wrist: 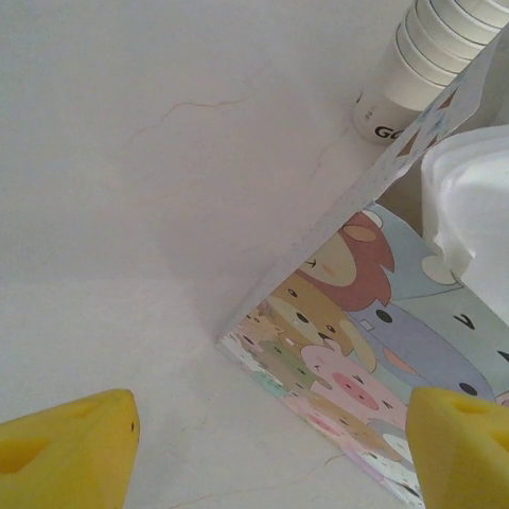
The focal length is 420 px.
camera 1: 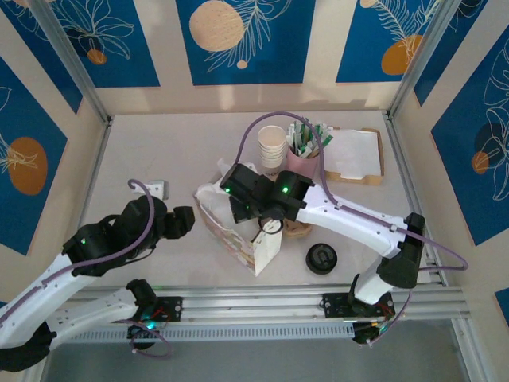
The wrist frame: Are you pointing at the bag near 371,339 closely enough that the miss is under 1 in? no
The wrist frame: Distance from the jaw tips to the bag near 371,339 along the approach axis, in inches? Looks like 2.2 in.
